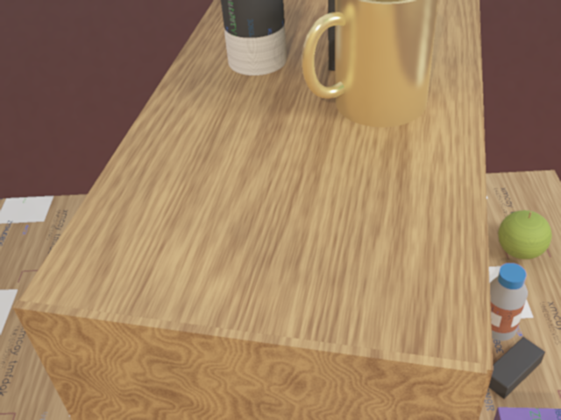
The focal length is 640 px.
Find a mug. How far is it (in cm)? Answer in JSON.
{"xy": [377, 59], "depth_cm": 51.6}
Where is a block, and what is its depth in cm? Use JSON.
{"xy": [514, 367], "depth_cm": 74.1}
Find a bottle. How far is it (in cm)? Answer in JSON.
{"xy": [507, 301], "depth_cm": 75.0}
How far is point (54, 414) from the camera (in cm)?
75.7
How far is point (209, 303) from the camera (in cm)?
42.4
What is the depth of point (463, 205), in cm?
48.0
